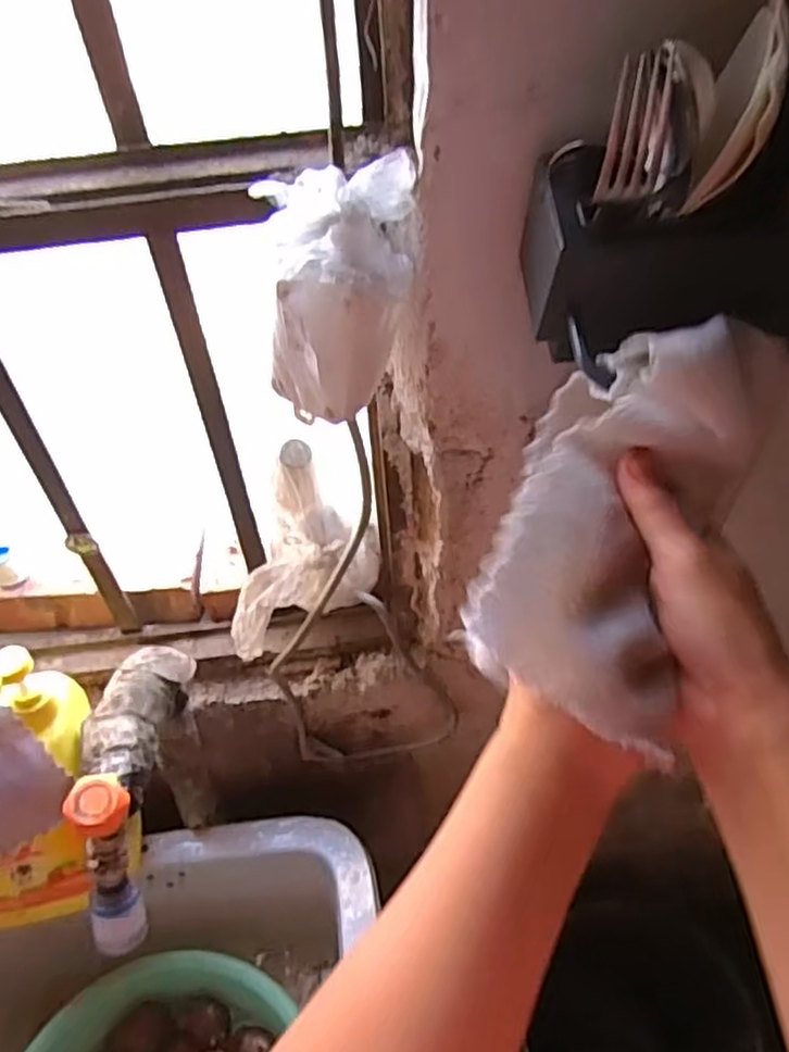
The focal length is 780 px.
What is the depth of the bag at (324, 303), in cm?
42.8
